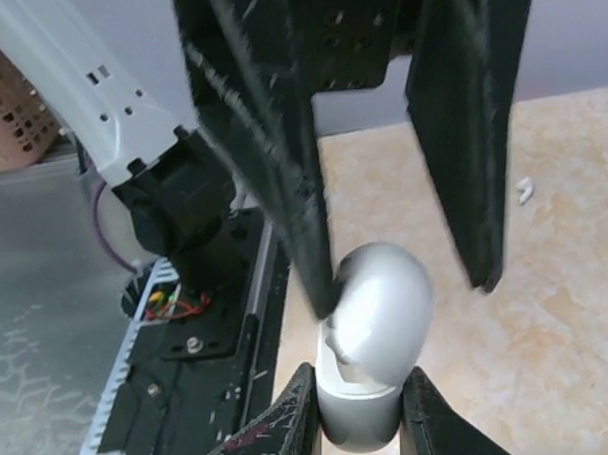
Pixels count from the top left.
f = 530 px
how wide the white earbud at (x=373, y=336) is? A rough figure will do. -> I'd put it at 24 millimetres.
Length of the white earbud at (x=373, y=336)? A rough figure will do. -> Best guess, 49 millimetres.
Estimate the distance between the camera and the white earbud at (x=373, y=336). A rough figure will do. -> It's about 116 millimetres away.
